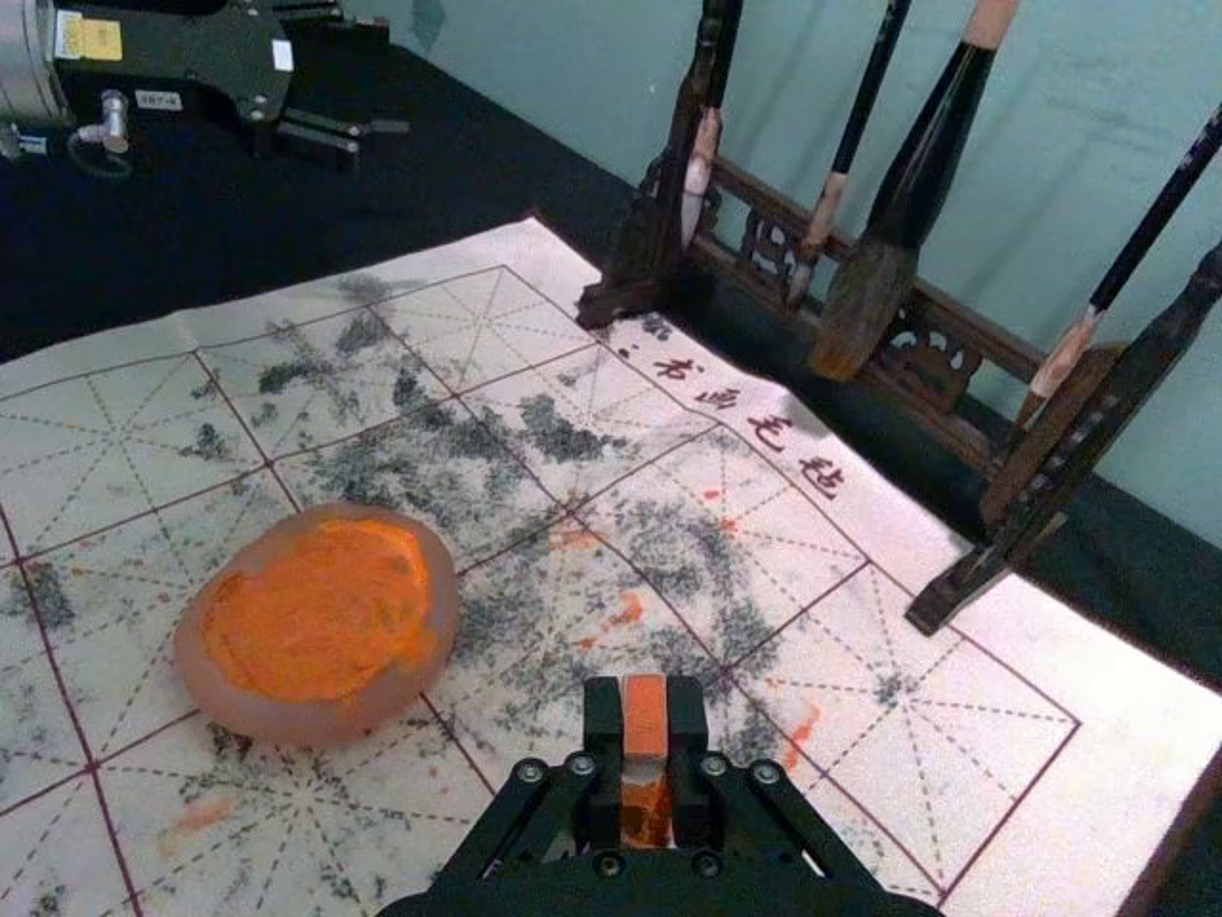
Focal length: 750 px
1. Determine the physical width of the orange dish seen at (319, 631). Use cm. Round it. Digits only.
10
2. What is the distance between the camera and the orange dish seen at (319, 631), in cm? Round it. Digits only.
27
